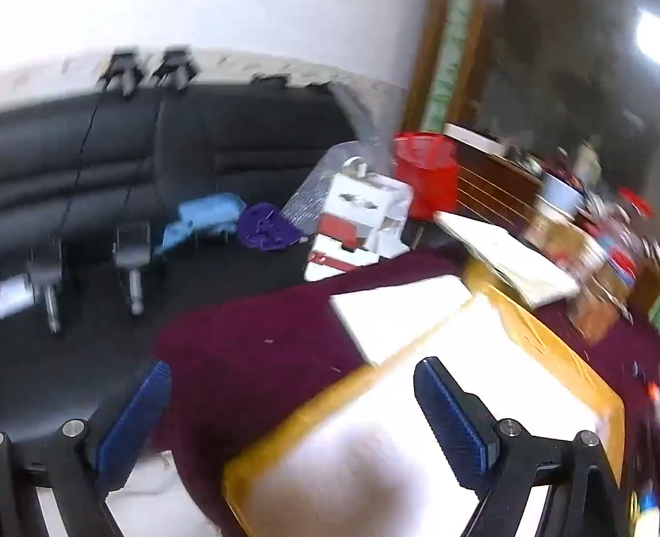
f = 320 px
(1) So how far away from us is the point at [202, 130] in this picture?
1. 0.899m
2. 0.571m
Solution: 1
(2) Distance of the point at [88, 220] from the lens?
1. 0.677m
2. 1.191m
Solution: 1
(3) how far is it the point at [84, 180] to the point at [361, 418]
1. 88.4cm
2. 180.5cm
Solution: 1
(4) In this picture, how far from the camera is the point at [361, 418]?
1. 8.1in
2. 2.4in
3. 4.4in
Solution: 1
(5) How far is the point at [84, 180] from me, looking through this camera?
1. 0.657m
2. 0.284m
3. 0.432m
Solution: 1
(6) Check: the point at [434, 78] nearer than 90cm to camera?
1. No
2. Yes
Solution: 1
